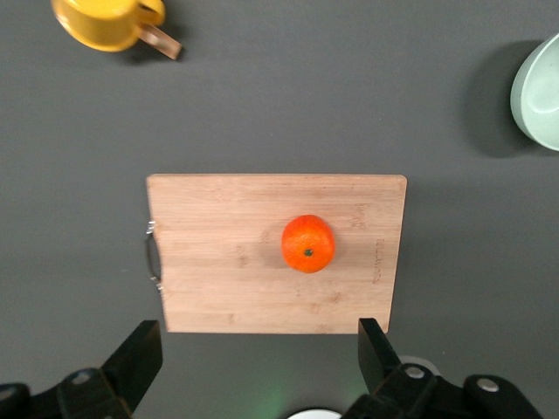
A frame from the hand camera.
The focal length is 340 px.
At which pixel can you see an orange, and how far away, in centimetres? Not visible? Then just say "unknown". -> <307, 243>, 39.7 cm
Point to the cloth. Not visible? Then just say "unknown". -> unknown
